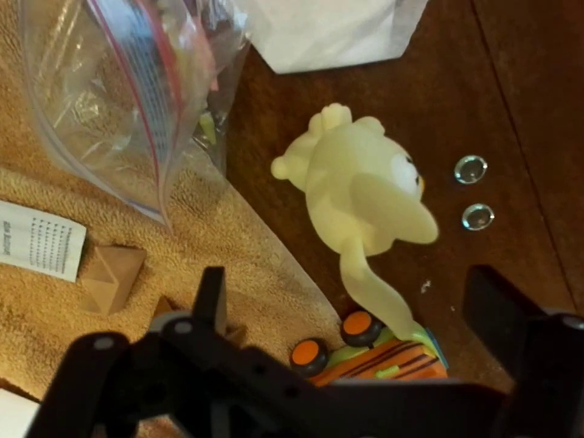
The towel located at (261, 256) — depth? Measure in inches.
10.8 in

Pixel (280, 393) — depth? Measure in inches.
3.3 in

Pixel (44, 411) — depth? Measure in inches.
3.3 in

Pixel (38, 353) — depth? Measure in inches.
11.3 in

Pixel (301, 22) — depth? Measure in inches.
8.9 in

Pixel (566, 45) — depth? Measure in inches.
9.9 in

